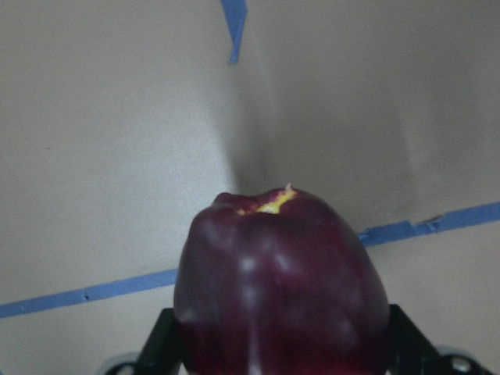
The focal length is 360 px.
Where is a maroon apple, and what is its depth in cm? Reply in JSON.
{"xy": [280, 293], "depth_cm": 12.3}
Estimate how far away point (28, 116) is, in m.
0.18
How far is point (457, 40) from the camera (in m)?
0.15
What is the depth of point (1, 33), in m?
0.17
